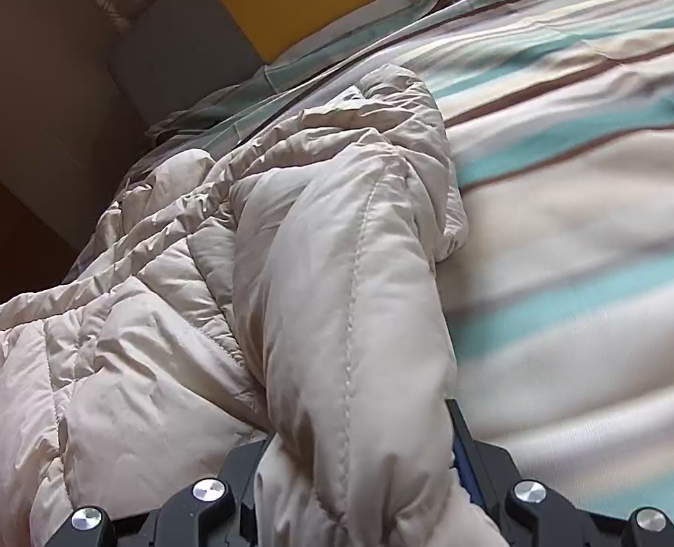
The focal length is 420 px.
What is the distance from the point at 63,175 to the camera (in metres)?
1.459

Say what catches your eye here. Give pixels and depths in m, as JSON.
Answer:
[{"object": "bed cover", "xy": [672, 182], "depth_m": 0.132}]

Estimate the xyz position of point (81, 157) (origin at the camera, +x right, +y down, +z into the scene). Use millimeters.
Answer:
(-1028, -485, 1413)

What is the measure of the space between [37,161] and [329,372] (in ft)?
6.229

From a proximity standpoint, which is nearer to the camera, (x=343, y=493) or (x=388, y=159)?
(x=343, y=493)

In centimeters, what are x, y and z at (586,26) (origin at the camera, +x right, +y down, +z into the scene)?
(19.8, -21.0, 25.5)

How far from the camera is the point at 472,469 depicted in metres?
0.078

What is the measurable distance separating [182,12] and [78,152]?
838 mm

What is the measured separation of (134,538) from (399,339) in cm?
7.2

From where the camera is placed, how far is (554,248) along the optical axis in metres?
0.150

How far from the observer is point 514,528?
63 mm

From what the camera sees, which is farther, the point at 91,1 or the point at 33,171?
the point at 33,171

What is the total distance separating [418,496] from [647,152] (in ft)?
0.590

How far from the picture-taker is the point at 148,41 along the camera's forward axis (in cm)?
91.5

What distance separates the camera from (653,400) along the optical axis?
0.089 m

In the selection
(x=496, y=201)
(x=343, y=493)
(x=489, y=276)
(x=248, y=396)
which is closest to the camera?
(x=343, y=493)

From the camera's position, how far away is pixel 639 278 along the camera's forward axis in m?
0.118

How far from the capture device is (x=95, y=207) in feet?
5.191
